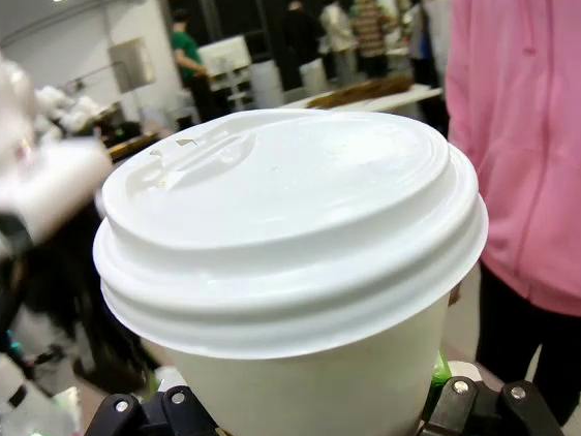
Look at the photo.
10 meters — is the surface at (132, 110) closer than that to the camera? (yes/no) Answer: yes
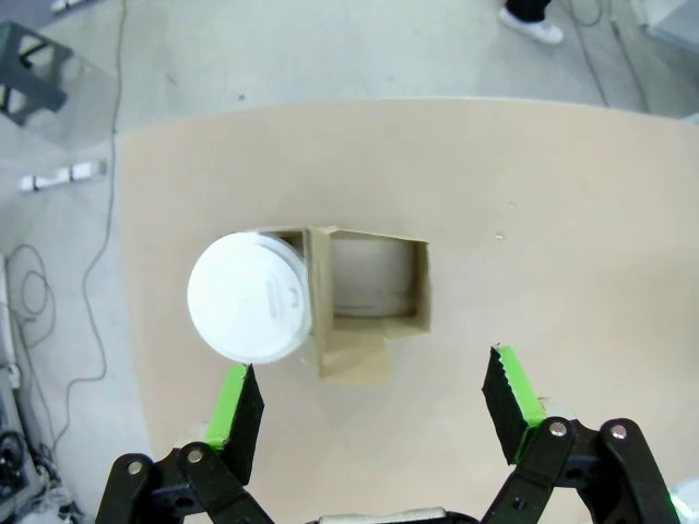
0.2 meters — is the surface at (335, 261) closer than that to the camera? (yes/no) Answer: no
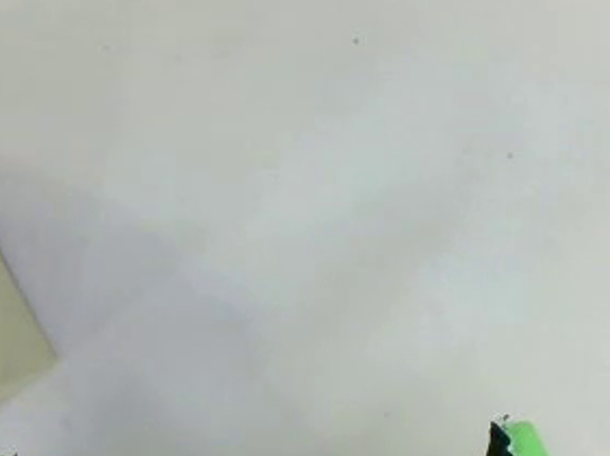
0.5 meters — is the surface at (363, 92) closer than that to the camera? (yes/no) Answer: yes
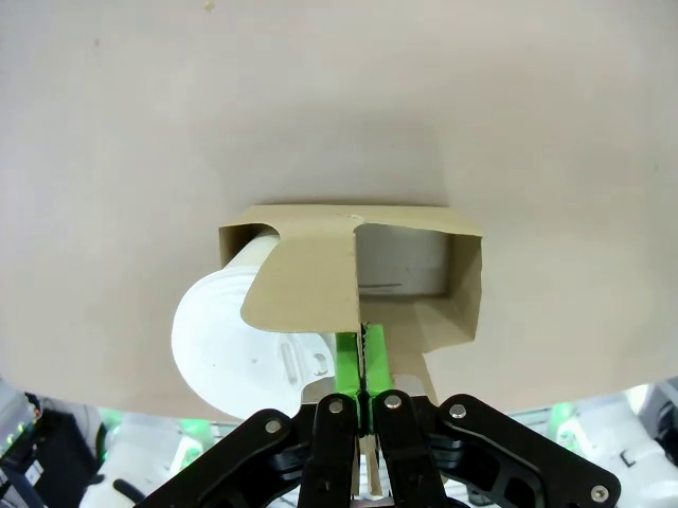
0.2 meters — is the surface at (59, 28) closer than that to the camera? (yes/no) Answer: no
